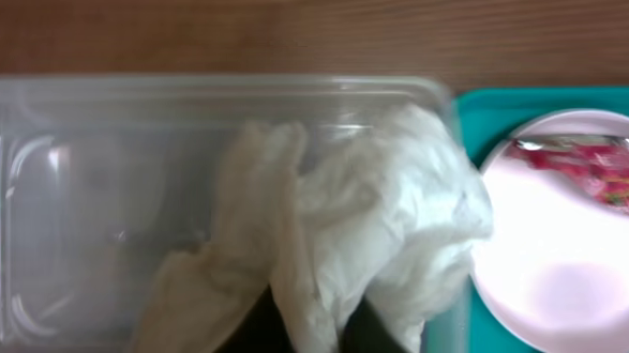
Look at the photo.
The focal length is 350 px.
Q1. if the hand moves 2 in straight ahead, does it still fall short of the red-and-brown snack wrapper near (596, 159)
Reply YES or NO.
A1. YES

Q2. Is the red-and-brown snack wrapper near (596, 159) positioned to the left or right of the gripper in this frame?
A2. From what I can see, right.

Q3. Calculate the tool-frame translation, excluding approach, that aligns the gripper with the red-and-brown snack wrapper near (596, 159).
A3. Shift 7.9 in right and 1.4 in down.

